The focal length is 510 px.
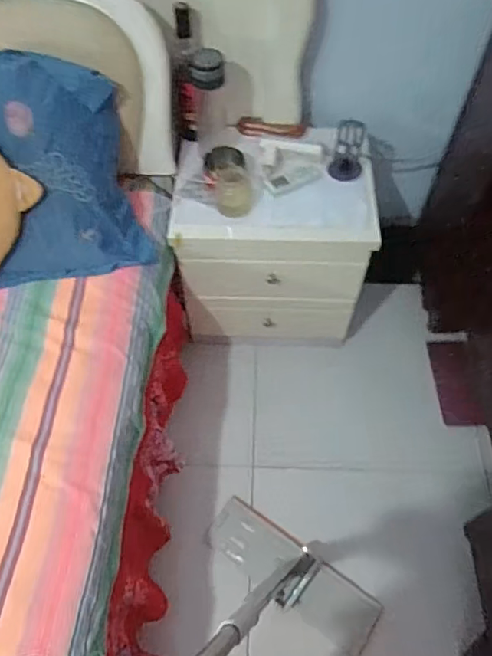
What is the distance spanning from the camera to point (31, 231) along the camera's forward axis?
0.993m

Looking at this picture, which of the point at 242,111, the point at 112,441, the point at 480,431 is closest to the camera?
the point at 112,441

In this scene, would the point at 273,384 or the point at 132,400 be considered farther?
the point at 273,384

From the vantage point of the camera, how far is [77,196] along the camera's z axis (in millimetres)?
993

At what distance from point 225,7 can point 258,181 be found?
0.353m

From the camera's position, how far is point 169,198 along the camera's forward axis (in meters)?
1.163

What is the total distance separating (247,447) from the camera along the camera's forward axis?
1.378 m

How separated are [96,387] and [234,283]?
1.489ft

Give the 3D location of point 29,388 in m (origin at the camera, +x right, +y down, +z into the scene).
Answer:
(-0.389, 0.108, 0.917)

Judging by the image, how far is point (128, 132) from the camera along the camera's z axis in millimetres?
1132

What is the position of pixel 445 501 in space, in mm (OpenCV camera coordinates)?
(531, 461, 1356)

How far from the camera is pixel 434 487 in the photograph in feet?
4.488

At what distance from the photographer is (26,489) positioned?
81.5 cm

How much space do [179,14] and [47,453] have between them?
0.892m

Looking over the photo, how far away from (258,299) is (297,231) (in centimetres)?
22.9

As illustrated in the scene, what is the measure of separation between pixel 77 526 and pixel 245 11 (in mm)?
1044

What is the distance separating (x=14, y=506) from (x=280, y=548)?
2.163 ft

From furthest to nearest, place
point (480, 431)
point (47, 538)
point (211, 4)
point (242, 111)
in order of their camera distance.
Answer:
point (480, 431) > point (242, 111) > point (211, 4) > point (47, 538)

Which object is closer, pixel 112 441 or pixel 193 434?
pixel 112 441

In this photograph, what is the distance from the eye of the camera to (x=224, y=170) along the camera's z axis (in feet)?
3.707

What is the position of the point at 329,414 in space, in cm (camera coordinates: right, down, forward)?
(23.9, 25.0, 146.7)

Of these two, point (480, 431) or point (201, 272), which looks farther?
point (480, 431)

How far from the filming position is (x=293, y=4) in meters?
1.057
